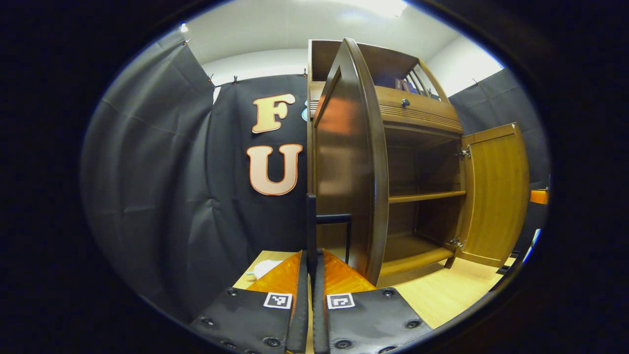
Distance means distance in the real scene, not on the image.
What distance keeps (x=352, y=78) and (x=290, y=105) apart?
0.857 metres

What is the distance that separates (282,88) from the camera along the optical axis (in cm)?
89.3

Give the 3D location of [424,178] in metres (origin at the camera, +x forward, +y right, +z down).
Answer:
(0.643, 0.558, -0.008)

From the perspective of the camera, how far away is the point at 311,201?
4.35 inches

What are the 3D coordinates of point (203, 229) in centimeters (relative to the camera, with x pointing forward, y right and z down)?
(63.9, -57.6, 29.9)

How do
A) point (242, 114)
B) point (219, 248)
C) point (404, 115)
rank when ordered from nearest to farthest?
1. point (404, 115)
2. point (219, 248)
3. point (242, 114)

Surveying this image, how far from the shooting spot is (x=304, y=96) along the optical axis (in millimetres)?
873

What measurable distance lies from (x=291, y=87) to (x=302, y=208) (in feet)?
2.930

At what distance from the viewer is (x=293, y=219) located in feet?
2.753

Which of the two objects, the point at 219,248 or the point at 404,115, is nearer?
the point at 404,115

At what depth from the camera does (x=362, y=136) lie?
11.8 cm

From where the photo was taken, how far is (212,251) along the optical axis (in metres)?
0.642

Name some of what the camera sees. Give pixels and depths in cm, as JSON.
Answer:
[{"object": "brown wooden double-door shoe cabinet", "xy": [422, 128], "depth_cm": 37.0}]

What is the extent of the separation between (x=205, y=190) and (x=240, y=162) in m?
0.277

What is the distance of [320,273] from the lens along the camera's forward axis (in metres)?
0.089

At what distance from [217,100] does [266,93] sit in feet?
1.168

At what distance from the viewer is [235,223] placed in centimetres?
82.3

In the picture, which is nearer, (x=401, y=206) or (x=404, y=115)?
(x=404, y=115)
